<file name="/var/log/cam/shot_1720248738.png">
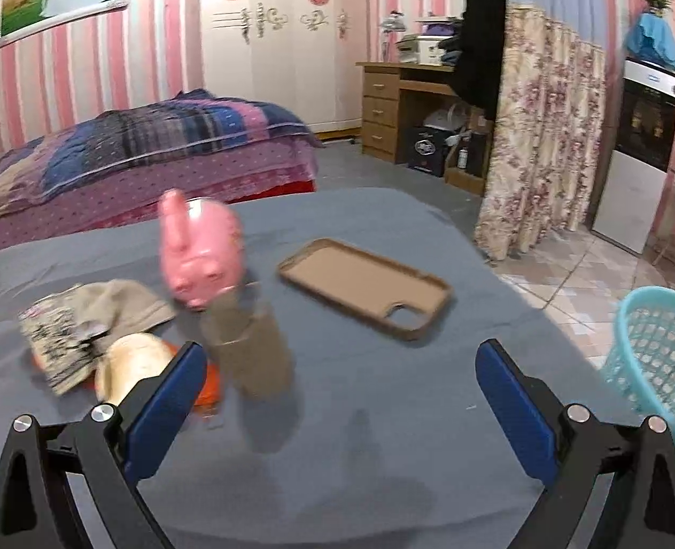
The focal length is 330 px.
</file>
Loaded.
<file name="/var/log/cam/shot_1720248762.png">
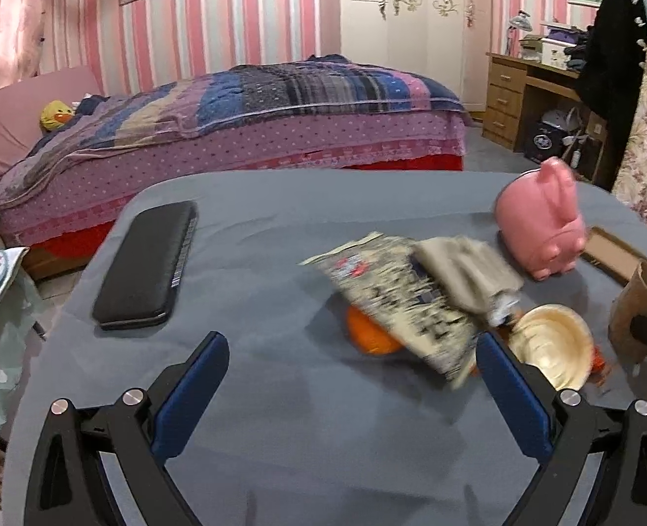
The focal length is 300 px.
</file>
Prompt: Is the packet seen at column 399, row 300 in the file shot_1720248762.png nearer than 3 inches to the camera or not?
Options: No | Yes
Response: No

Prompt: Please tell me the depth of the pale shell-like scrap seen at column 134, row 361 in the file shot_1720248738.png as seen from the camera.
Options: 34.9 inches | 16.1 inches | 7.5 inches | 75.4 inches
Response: 7.5 inches

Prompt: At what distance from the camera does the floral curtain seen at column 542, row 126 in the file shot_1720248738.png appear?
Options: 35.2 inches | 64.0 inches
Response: 35.2 inches

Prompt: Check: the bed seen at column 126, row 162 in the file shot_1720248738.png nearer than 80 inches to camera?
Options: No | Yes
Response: Yes

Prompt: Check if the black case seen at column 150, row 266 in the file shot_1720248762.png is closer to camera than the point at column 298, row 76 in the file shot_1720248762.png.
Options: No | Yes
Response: Yes

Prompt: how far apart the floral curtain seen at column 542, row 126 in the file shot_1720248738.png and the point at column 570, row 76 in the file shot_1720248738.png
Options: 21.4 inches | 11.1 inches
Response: 11.1 inches

